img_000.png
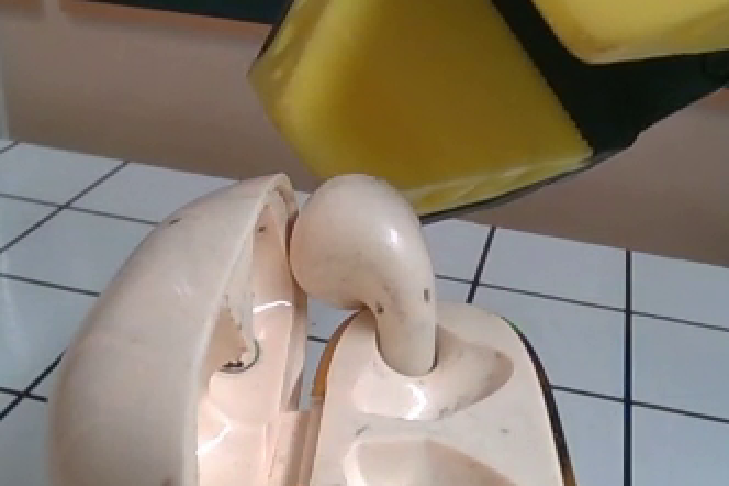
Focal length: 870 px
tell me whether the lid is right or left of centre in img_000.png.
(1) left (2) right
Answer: (1) left
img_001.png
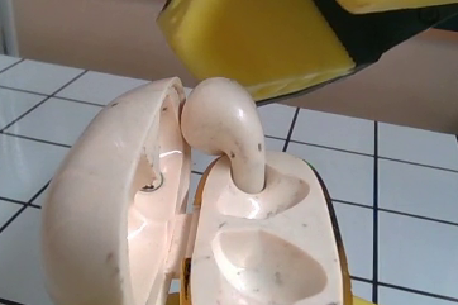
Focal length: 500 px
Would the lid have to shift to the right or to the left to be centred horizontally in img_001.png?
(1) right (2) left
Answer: (1) right
